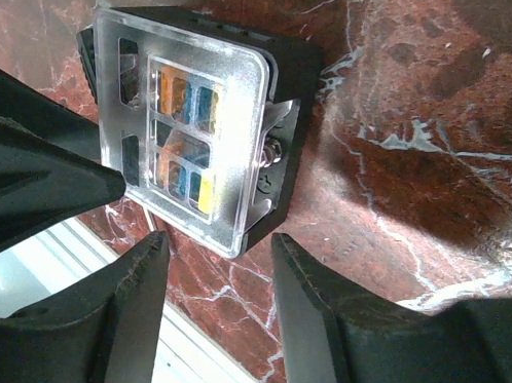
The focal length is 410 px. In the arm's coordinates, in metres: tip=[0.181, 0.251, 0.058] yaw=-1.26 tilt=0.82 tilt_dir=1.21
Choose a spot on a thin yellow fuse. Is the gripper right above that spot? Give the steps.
Thin yellow fuse: pixel (206, 182)
Going straight down, the gripper lands at: (230, 225)
Offset right in the picture ≈ -0.013 m
Offset up in the picture ≈ 0.015 m
Picture right, in the arm's axes = (cos(yaw), sin(yaw)) = (cos(-1.26), sin(-1.26)) = (0.306, -0.952)
Picture up, in the arm's axes = (-sin(yaw), cos(yaw)) = (0.952, 0.306)
Move = offset right * picture right + offset up * picture up = -0.013 * (0.306, -0.952) + 0.015 * (0.952, 0.306) = (0.010, 0.017) m
Goal = tip + move = (0.181, 0.251) + (0.010, 0.017) = (0.191, 0.268) m
Distance to move = sqrt(0.010^2 + 0.017^2) = 0.01972 m
Lined up (within 0.02 m)? 0.01972 < 0.02, so yes
